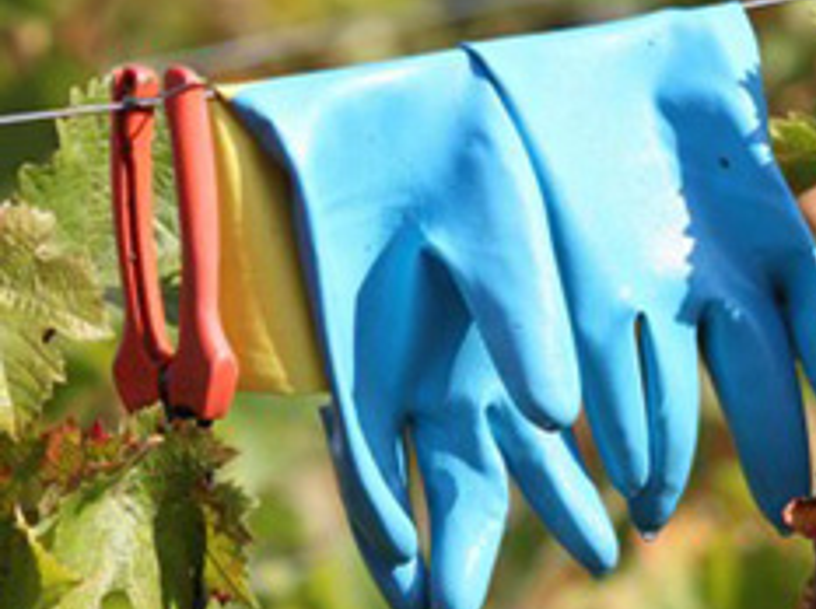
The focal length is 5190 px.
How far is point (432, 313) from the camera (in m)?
1.61
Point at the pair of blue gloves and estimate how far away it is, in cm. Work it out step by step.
Pixel: (555, 285)
Edges: (330, 411), (779, 173)
Span in the image = sqrt((779 - 330)^2 + (411 - 173)^2) = 508 px
Real span ≈ 15.7 cm
Depth = focal length * real span / span in the image = 5190 * 15.7 / 508 = 160.4 cm
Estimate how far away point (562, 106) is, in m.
1.61
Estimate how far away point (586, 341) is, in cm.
160.7
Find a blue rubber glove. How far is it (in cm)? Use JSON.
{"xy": [436, 316], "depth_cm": 160.8}
